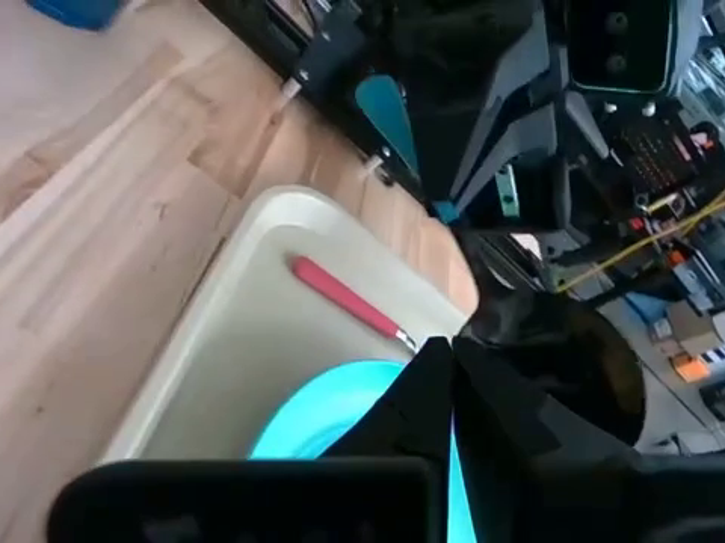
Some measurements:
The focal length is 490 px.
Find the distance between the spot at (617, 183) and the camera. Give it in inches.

84.7

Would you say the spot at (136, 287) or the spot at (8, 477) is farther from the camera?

spot at (136, 287)

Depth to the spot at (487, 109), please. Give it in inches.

7.0

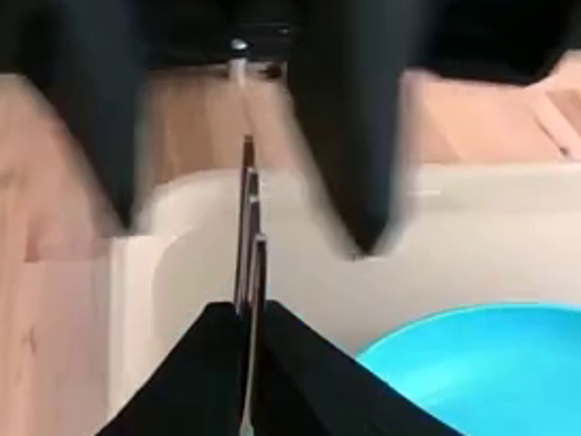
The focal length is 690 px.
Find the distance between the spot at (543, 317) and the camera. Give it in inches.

12.7

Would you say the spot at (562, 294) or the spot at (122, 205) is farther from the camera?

spot at (562, 294)

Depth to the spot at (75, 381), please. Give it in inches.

11.8

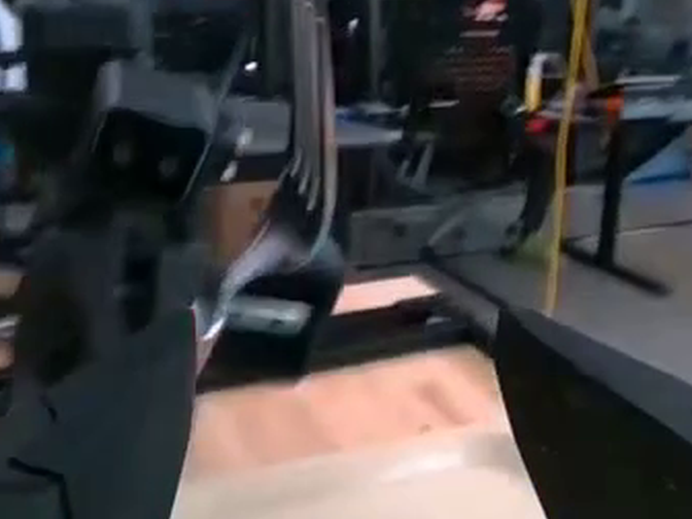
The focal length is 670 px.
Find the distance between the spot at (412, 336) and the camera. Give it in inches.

26.2

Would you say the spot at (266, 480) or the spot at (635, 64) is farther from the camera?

spot at (635, 64)

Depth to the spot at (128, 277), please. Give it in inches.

9.5

